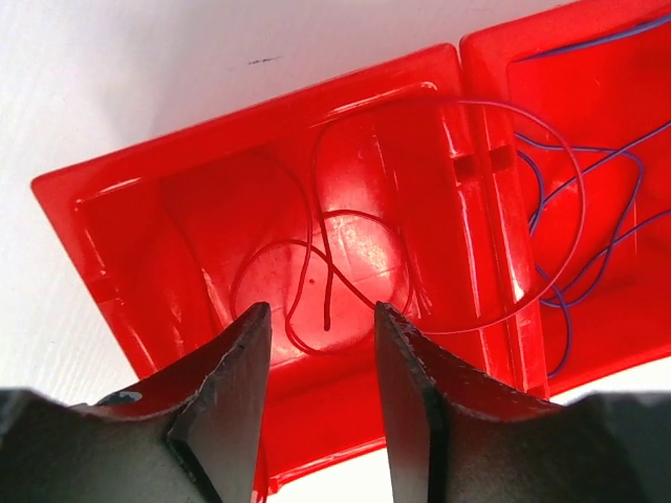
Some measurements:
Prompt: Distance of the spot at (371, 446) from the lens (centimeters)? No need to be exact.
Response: 22 centimeters.

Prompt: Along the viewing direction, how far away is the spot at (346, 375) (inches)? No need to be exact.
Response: 10 inches.

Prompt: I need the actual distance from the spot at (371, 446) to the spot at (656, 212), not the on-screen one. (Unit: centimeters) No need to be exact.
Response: 18 centimeters.

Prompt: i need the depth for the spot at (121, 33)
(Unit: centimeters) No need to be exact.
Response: 19 centimeters.

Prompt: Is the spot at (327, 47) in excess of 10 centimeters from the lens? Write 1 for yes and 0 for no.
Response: 1

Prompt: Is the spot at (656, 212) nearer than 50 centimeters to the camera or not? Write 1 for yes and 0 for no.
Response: 1

